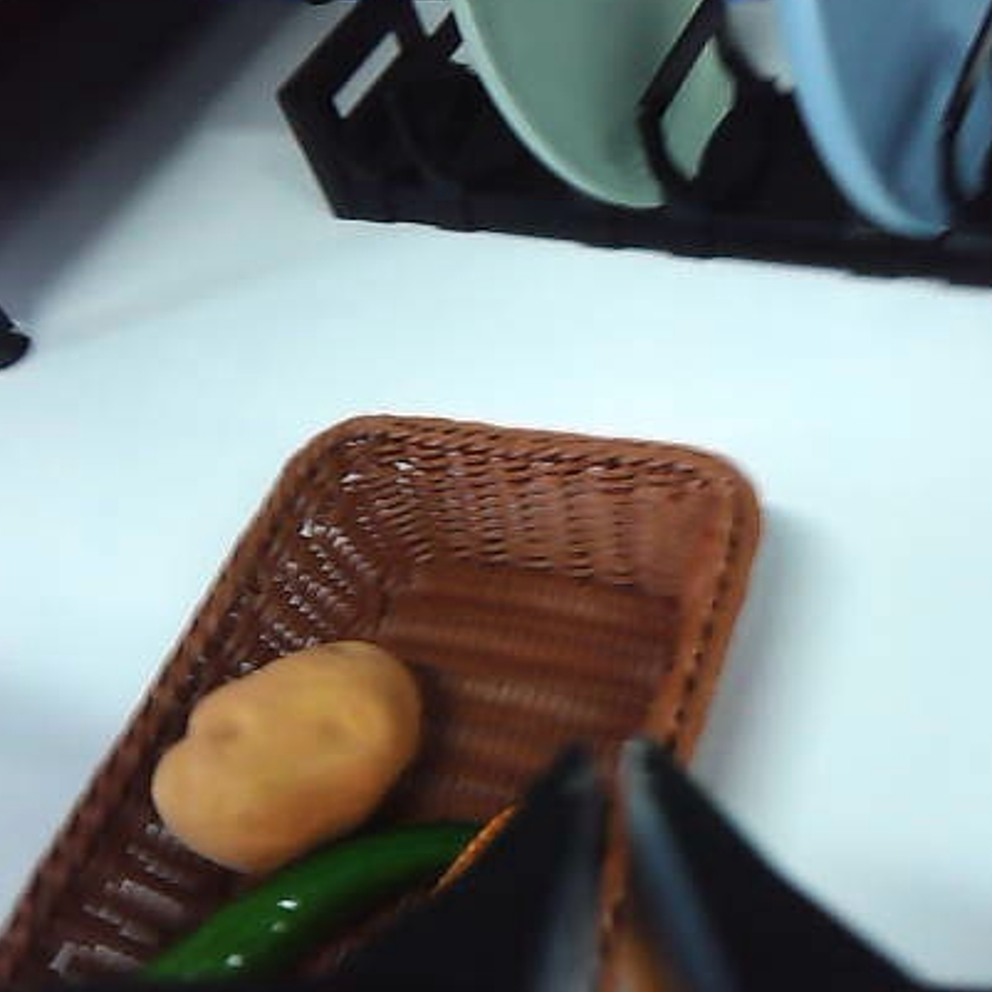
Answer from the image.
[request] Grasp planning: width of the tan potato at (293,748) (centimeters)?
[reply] 6.1cm wide.
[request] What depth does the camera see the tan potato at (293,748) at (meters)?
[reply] About 0.362m from the camera.
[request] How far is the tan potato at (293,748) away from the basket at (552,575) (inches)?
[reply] It comes to 5.5in.
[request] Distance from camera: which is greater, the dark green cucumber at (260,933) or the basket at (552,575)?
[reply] My answer is the basket.
